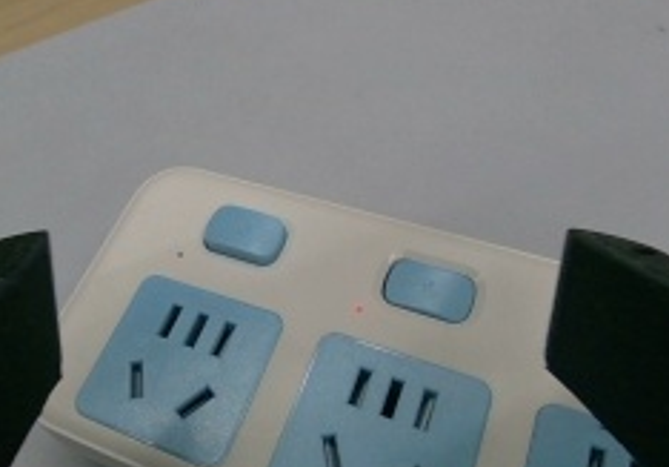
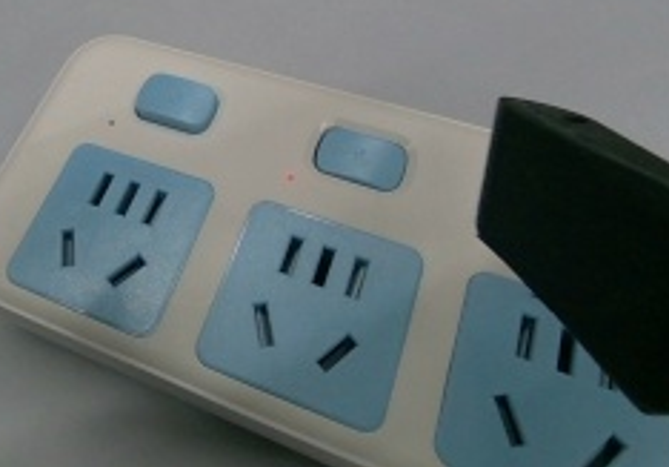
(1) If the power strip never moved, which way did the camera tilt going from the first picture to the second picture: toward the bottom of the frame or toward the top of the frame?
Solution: toward the bottom of the frame
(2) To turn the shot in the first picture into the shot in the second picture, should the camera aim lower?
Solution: yes
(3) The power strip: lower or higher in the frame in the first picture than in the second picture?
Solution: lower
